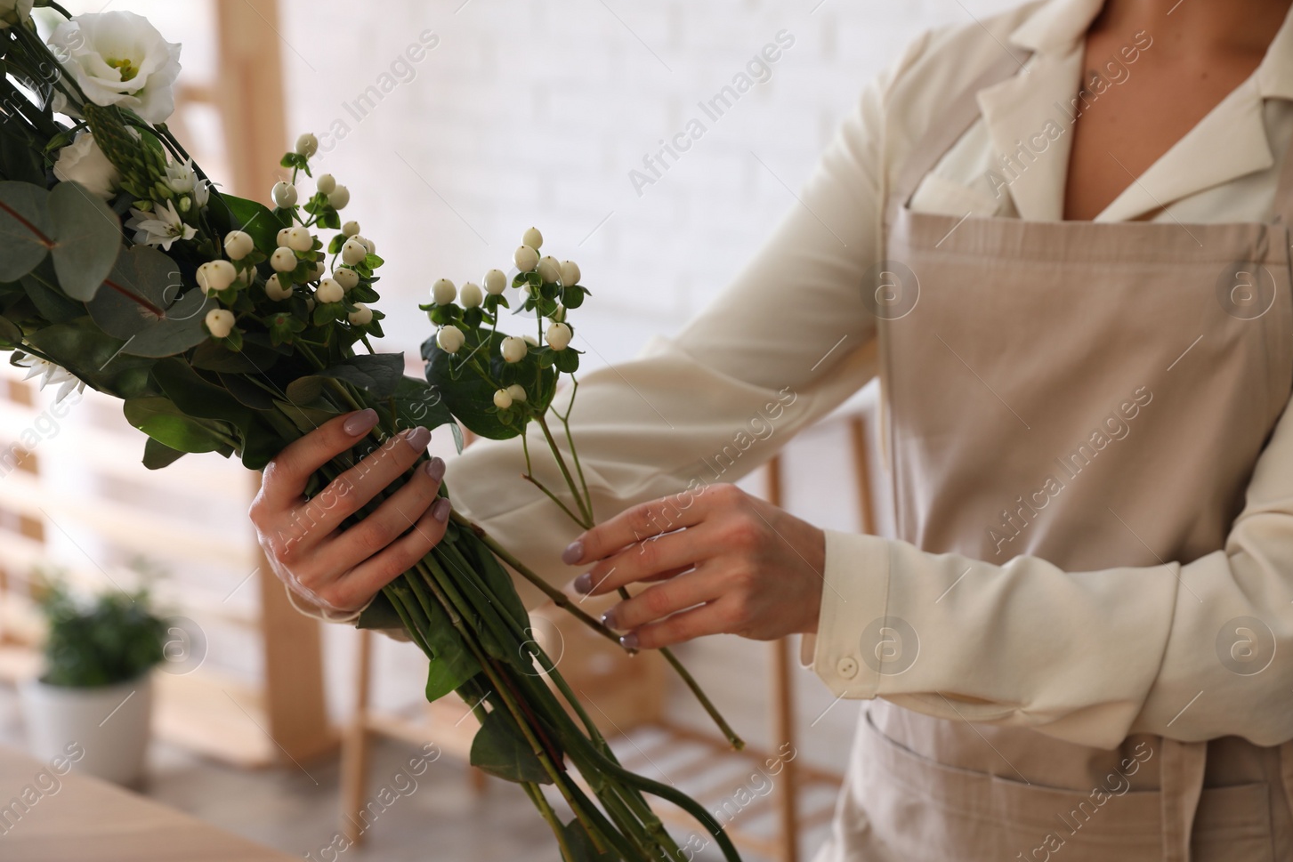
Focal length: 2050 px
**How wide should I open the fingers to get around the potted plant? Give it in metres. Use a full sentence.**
The potted plant is approximately 0.15 m in width.

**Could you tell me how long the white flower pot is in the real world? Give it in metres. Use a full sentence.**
A ruler laid along the white flower pot would read about 0.14 m.

